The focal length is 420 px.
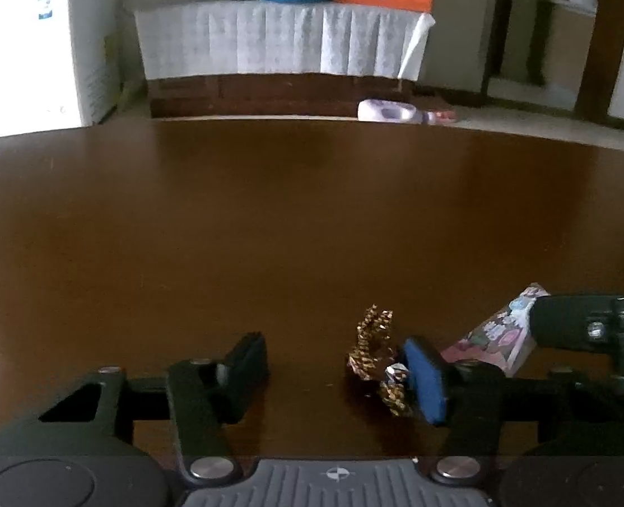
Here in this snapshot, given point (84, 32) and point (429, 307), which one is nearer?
point (429, 307)

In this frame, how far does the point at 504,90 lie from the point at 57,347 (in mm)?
3320

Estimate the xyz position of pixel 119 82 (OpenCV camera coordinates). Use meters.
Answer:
(-1.027, -0.887, 1.928)

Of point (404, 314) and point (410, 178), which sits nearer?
point (404, 314)

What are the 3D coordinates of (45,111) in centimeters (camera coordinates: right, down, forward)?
(-117.1, -59.9, 149.4)

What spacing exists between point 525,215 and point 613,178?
0.18m

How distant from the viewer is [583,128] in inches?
89.47

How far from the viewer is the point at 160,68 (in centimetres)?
166.1

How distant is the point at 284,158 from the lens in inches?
14.01

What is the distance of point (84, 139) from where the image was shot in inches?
15.48

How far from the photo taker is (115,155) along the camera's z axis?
1.179ft

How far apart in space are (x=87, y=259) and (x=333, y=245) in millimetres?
159

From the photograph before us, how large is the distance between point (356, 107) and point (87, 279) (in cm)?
179.0

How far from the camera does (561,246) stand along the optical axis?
10.61 inches

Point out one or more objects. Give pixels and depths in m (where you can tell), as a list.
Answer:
- gold-foil candy (373, 348)
- bench (273, 219): 0.284 m

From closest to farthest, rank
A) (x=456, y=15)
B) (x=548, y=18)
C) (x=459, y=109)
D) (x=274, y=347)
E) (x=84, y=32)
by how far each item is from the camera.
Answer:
(x=274, y=347), (x=84, y=32), (x=456, y=15), (x=459, y=109), (x=548, y=18)

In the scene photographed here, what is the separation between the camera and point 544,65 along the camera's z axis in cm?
310.4

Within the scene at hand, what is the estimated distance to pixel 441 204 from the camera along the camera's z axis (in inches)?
12.03
